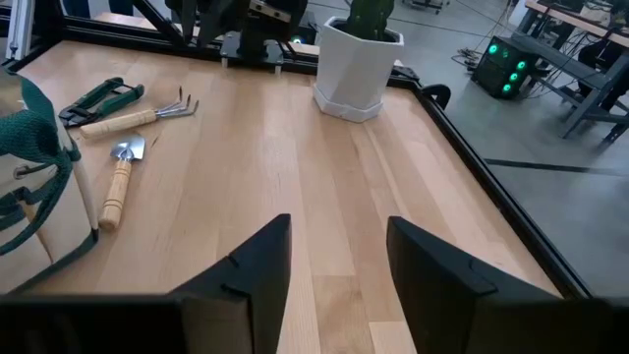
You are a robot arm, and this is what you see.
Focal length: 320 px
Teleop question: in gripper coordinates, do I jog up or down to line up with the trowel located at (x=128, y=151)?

Down

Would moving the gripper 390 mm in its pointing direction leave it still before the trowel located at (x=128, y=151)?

No

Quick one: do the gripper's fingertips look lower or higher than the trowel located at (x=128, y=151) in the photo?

Lower

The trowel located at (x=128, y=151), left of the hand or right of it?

Left

